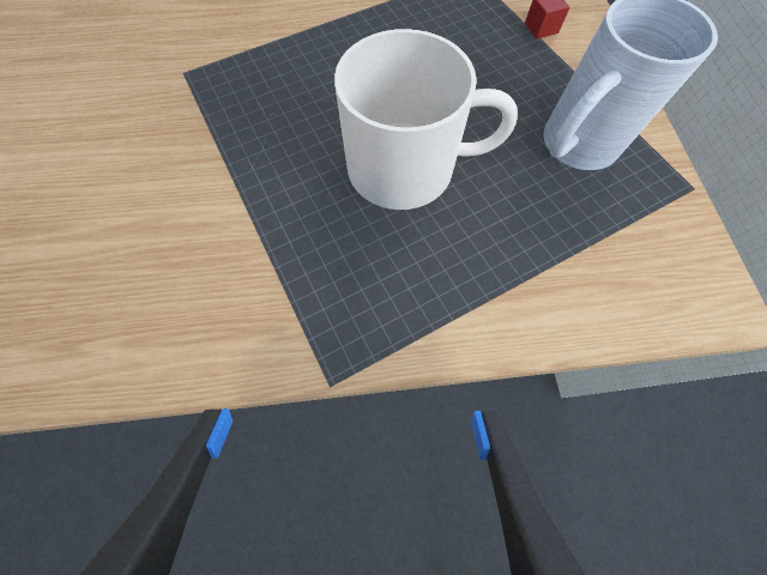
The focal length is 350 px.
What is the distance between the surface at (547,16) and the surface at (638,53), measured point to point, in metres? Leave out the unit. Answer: 0.169
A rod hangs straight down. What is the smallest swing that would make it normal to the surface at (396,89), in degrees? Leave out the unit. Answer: 90
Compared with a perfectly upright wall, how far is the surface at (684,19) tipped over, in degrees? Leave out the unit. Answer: 0
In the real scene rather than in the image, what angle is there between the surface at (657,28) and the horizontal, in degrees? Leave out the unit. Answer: 90
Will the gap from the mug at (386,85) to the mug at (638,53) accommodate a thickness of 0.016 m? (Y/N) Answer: Y
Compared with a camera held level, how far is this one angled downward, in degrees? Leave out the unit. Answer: 69
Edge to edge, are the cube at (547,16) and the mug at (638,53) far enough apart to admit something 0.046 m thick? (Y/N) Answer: Y
